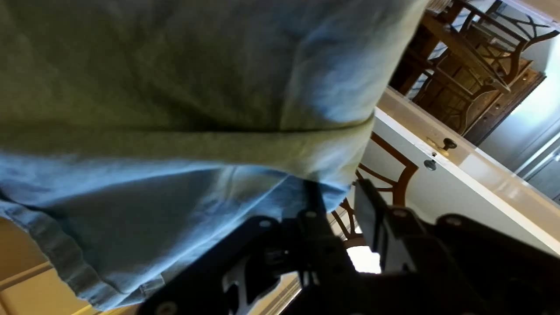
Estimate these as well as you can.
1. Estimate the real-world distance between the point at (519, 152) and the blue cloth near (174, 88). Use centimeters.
414.4 centimeters
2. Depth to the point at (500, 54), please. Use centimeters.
225.4 centimeters
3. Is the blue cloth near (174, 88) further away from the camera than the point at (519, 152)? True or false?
False
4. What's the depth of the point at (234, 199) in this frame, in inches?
5.5 inches
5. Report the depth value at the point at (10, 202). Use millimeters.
121 millimeters
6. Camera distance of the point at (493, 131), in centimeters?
333.5 centimeters
